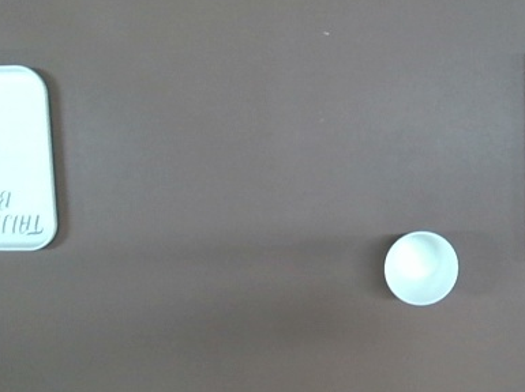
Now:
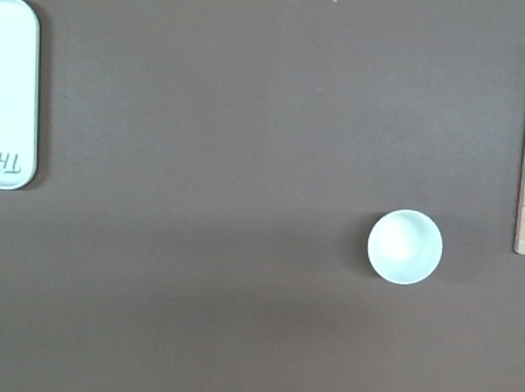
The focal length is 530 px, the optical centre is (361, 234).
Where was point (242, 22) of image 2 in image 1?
[239, 64]
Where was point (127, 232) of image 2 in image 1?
[149, 278]
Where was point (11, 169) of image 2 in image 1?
[34, 230]
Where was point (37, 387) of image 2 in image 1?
out of view
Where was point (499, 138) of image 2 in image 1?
[503, 149]
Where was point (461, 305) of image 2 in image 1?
[483, 317]
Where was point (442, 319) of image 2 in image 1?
[466, 333]
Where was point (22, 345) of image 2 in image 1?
out of view
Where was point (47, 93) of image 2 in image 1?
[60, 153]
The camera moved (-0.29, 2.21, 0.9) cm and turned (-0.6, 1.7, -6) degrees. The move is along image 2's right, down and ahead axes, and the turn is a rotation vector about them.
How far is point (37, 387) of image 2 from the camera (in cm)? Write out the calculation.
Same point in image 1: out of view, so can't triangulate
Depth ≈ 65.5 cm
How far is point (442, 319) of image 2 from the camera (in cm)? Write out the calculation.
Same point in image 1: (466, 333)
Lens distortion: small
Corrected for the turn = (466, 333) rotated by (0.6, -1.7, 6) degrees = (439, 336)
Parallax in y = 336 - 319 = 17 px
Pixels from centre = 336 - 234 = 102 px
Depth = (focal length * move down - pixels from centre * move ahead) / parallax = (530 * 2.21 - 102 * 0.9) / 17 = (1171.3 - 91.8) / 17 = 1079.5 / 17 = 63.5 cm
